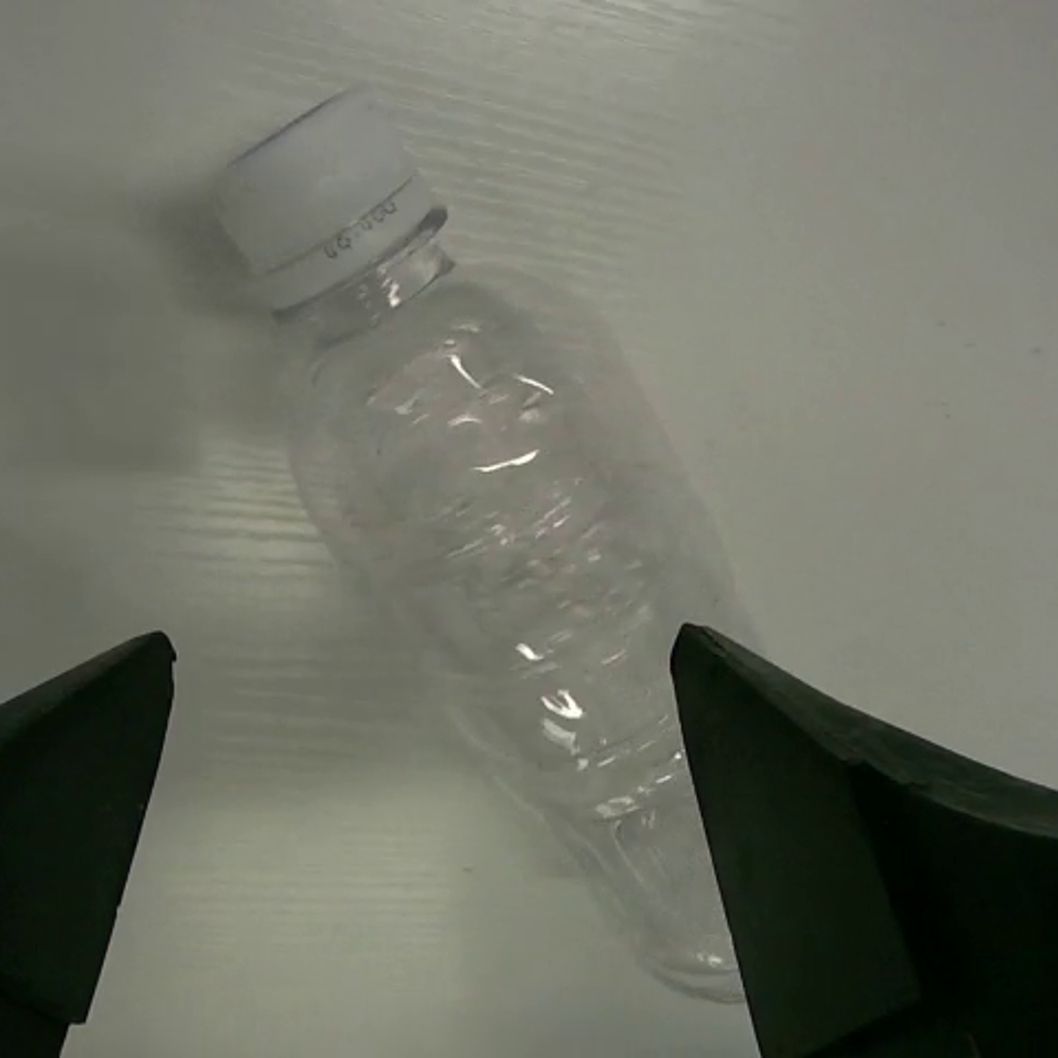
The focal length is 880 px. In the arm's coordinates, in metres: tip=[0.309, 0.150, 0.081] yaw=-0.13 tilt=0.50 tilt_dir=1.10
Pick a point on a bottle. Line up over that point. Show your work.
Bottle: at (483, 463)
Where the gripper would land: (386, 531)
Offset right in the image ≈ 0.021 m
Offset up in the image ≈ 0.015 m
Image right, in the arm's axes = (cos(yaw), sin(yaw)) = (cos(-0.13), sin(-0.13)) = (0.992, -0.130)
Image up, in the arm's axes = (-sin(yaw), cos(yaw)) = (0.130, 0.992)
Move = offset right × image right + offset up × image up = 0.021 × (0.992, -0.130) + 0.015 × (0.130, 0.992) = (0.023, 0.012) m
Goal = tip + move = (0.309, 0.150) + (0.023, 0.012) = (0.332, 0.162) m
Length of the move = √(0.023² + 0.012²) = 0.026 m
Lined up before the move (within 0.02 m)? 0.026 ≥ 0.02, so no
